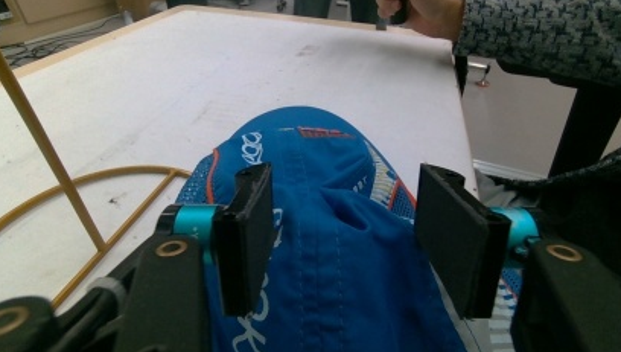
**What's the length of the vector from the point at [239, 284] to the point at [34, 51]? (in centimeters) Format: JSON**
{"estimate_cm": 278.7}

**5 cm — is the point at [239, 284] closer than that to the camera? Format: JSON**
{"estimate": false}

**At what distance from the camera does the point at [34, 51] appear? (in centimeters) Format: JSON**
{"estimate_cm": 208.7}

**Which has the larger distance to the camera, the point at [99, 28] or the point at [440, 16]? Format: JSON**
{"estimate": "point at [99, 28]"}

